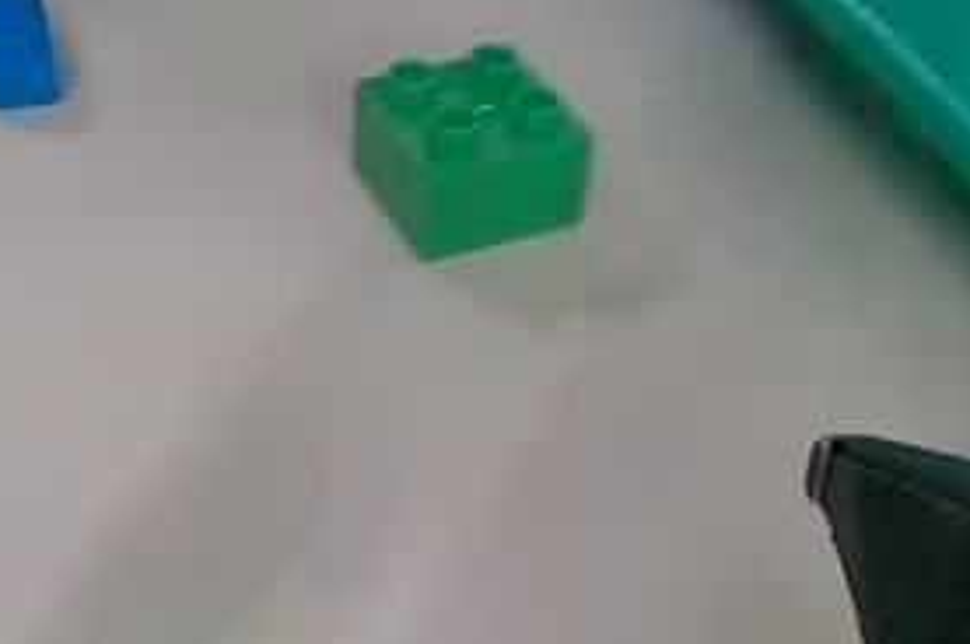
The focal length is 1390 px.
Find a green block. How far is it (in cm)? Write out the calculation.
Pixel: (477, 152)
Opposite edges: (359, 176), (584, 121)
Apparent span = √((584 − 359)² + (176 − 121)²) = 232 px
Physical span ≈ 4.1 cm
Depth = focal length × physical span ÷ apparent span = 1390 × 4.1 ÷ 232 = 24.6 cm
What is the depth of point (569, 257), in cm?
24.3
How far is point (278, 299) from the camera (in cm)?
23.7
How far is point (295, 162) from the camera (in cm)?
26.6
